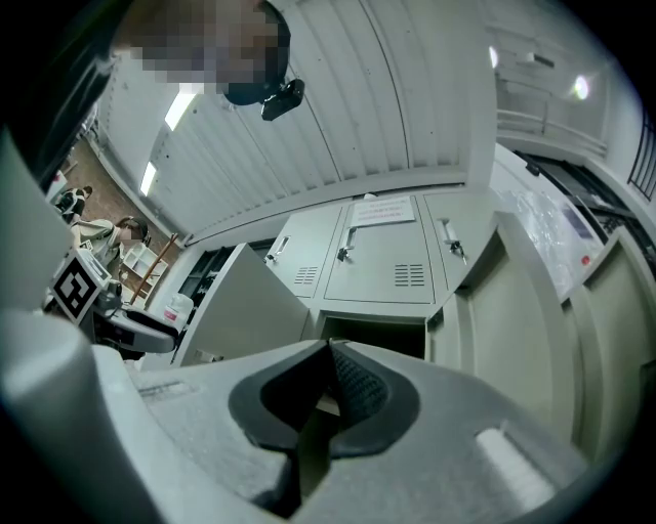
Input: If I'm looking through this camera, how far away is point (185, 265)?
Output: From the viewpoint of this photo, point (185, 265) is 2.87 metres away.
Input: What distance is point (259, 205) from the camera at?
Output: Measured from the camera, point (259, 205) is 2.20 metres away.
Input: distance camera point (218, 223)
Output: Point (218, 223) is at a depth of 2.84 metres.
